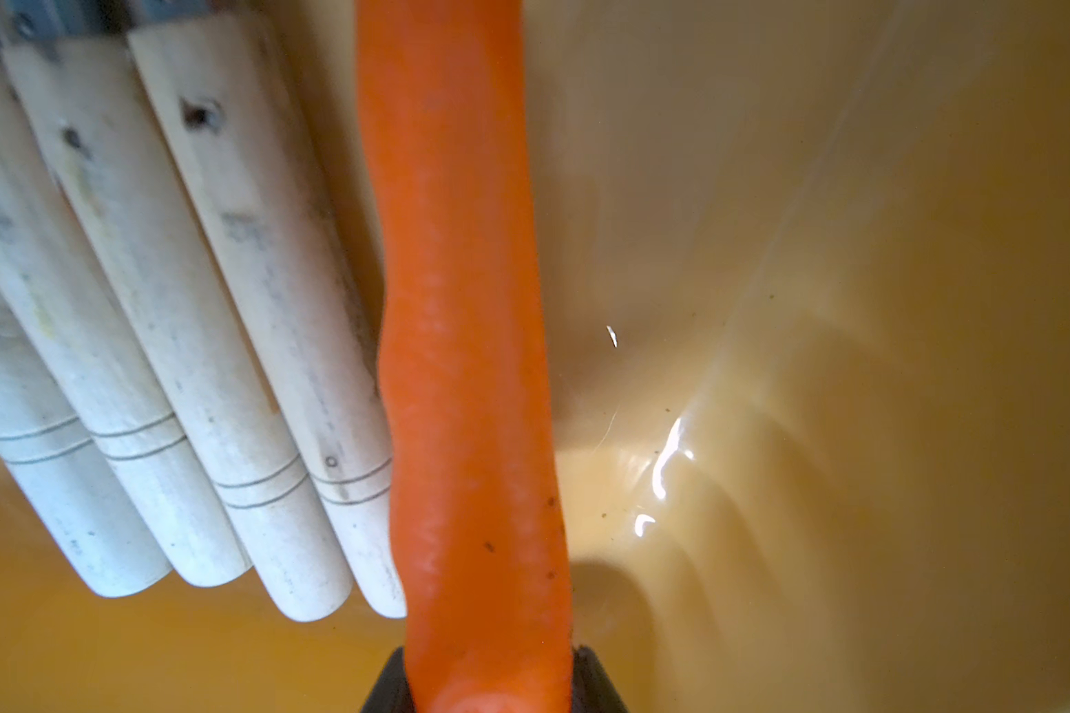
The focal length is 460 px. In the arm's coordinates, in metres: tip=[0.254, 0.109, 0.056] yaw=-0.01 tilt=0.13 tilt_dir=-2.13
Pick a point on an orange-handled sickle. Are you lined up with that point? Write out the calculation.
Orange-handled sickle: at (476, 508)
Spot straight below the gripper: (488, 672)
Error right in the image ≈ -0.002 m
Error up in the image ≈ 0.043 m
Image right, in the arm's axes = (cos(yaw), sin(yaw)) = (cos(-0.01), sin(-0.01)) = (1.000, -0.010)
Image up, in the arm's axes = (-sin(yaw), cos(yaw)) = (0.010, 1.000)
Move = error right * image right + error up * image up = -0.002 * (1.000, -0.010) + 0.043 * (0.010, 1.000) = (-0.002, 0.043) m
Target = tip + move = (0.254, 0.109) + (-0.002, 0.043) = (0.252, 0.152) m
Length of the move = sqrt((-0.002)^2 + 0.043^2) = 0.043 m
Lined up (within 0.02 m)? 0.043 >= 0.02, so no
